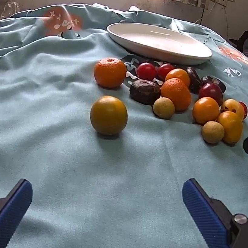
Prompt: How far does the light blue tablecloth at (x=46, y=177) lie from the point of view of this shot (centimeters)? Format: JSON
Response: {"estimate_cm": 14.9}

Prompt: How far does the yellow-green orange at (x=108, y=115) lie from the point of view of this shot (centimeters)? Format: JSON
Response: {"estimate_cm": 17.5}

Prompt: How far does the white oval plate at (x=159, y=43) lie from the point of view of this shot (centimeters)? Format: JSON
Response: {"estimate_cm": 43.1}

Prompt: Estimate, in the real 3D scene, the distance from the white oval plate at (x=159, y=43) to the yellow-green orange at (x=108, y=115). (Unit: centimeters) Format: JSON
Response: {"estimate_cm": 35.4}

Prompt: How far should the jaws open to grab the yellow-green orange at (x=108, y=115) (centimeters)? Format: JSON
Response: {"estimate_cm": 3.7}

